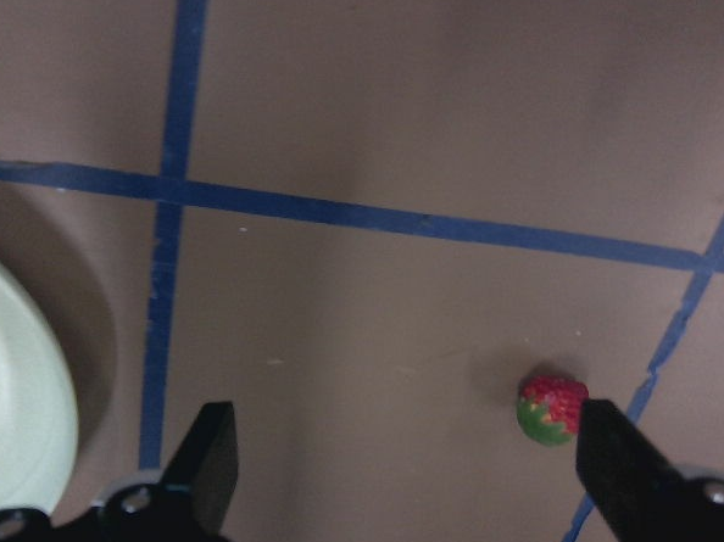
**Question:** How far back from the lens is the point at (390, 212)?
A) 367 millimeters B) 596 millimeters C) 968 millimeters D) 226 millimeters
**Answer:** D

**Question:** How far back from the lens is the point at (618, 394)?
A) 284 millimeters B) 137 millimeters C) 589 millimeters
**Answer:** A

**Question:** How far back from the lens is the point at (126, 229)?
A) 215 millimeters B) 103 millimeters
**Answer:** A

